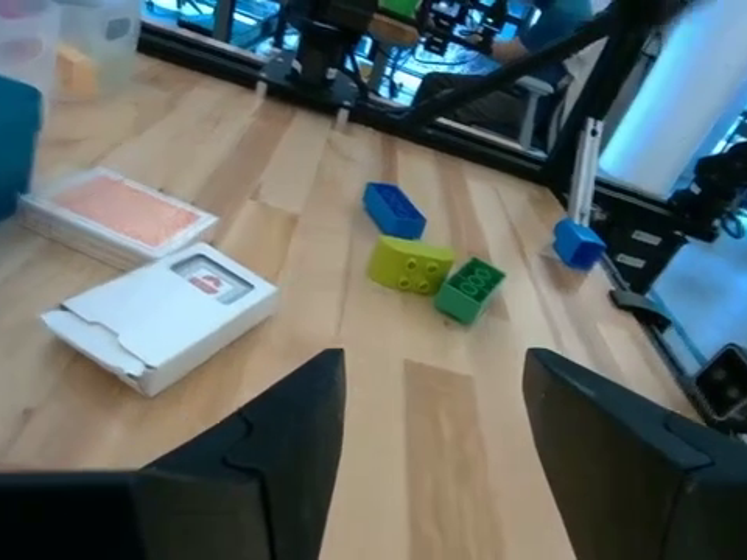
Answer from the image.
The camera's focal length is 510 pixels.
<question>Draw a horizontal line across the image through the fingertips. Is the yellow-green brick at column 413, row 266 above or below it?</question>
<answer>Above</answer>
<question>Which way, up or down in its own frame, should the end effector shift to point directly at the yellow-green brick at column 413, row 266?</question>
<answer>Down</answer>
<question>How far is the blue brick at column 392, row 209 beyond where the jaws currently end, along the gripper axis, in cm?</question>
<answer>Around 33.6 cm</answer>
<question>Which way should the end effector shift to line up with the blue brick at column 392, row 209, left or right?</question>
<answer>Left</answer>
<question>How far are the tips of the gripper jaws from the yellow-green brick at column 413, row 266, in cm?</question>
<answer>Around 25.8 cm</answer>
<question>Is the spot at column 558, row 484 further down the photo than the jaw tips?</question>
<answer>Yes</answer>
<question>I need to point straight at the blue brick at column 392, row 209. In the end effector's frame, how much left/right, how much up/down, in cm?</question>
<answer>1.5 cm to the left, 3.2 cm down</answer>
